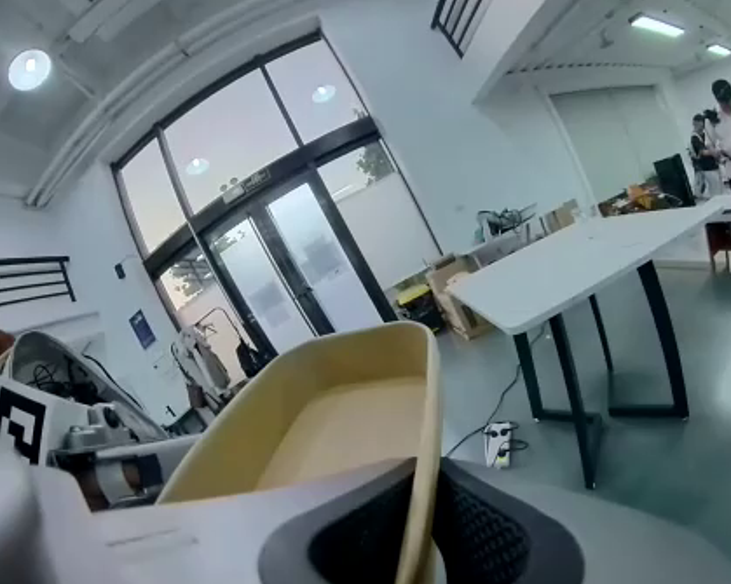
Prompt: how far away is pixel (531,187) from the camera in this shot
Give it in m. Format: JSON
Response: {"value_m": 2.898}

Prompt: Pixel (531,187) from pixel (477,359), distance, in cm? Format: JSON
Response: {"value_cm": 250.5}

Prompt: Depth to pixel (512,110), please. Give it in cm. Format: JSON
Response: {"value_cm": 286.8}

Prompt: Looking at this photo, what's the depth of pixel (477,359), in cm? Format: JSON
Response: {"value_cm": 185.3}

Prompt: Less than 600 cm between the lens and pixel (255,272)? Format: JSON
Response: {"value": true}

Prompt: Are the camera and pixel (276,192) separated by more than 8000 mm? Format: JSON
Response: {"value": false}

